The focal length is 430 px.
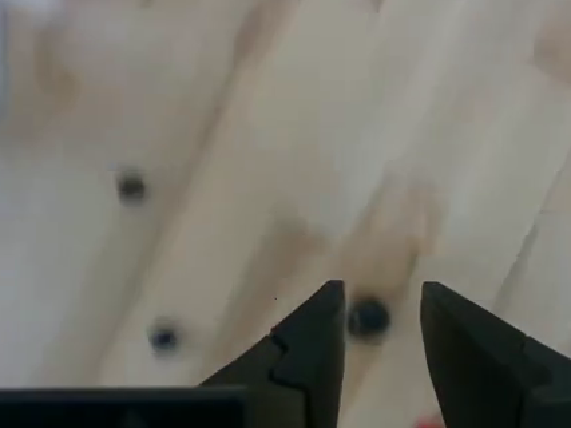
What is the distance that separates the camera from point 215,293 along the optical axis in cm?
28.0

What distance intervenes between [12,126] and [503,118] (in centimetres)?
30.9

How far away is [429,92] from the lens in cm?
26.4

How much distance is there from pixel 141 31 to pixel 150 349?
20.0 centimetres

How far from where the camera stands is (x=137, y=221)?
28.6 cm

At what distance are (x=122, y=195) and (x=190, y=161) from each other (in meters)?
0.048

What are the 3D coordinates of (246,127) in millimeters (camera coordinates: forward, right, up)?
(278, -23, 54)

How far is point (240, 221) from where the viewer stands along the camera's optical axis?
279 mm

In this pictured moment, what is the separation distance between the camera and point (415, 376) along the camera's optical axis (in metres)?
0.265

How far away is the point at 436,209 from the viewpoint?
0.864 feet

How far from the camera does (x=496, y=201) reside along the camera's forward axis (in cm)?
25.9

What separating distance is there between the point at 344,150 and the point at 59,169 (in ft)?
0.588

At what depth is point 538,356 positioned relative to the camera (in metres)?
0.062

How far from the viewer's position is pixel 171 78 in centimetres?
28.4

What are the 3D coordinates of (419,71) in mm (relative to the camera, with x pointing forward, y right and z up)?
(265, 84, 90)

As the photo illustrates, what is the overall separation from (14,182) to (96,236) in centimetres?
6.2

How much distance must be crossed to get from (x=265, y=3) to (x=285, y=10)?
0.013 m

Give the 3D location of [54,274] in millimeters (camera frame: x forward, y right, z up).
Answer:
(292, -144, -39)
